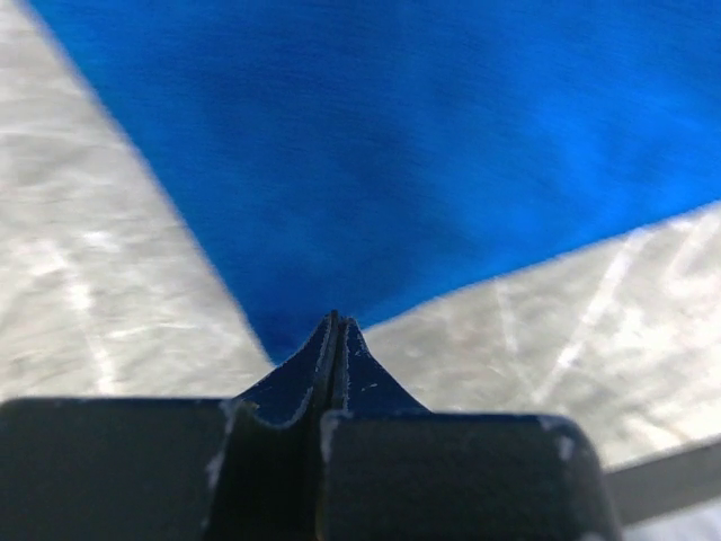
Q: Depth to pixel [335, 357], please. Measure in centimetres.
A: Roughly 10.4 centimetres
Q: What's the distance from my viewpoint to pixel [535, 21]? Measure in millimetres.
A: Roughly 110 millimetres
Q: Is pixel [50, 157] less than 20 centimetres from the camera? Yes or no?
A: Yes
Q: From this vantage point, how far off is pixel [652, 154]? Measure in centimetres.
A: Roughly 14.2 centimetres
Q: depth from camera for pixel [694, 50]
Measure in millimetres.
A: Roughly 121 millimetres
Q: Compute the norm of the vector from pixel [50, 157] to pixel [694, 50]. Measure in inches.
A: Roughly 6.9 inches
